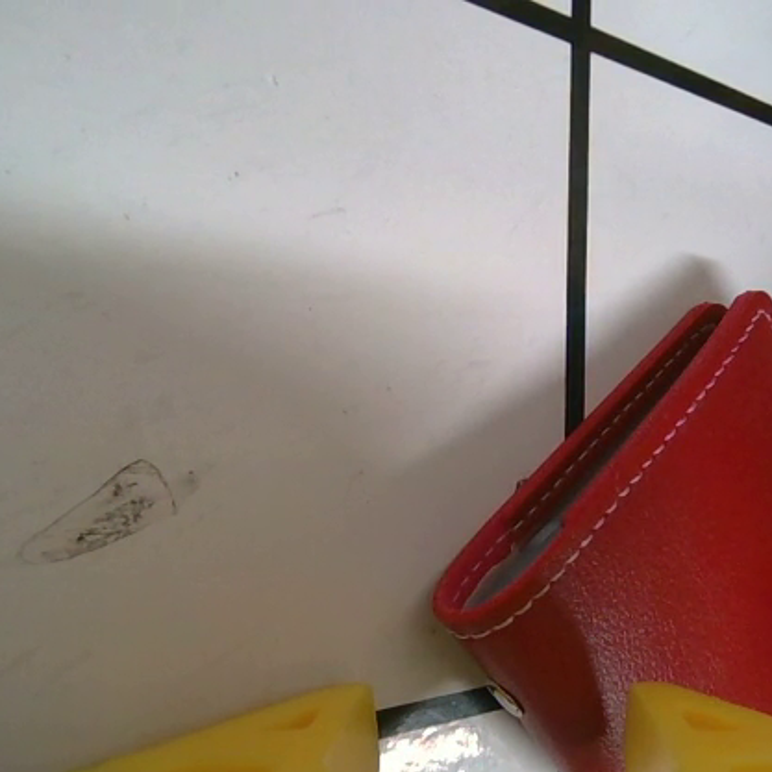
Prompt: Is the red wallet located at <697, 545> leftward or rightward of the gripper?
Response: right

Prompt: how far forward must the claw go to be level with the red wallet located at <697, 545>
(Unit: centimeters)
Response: 2.0 cm

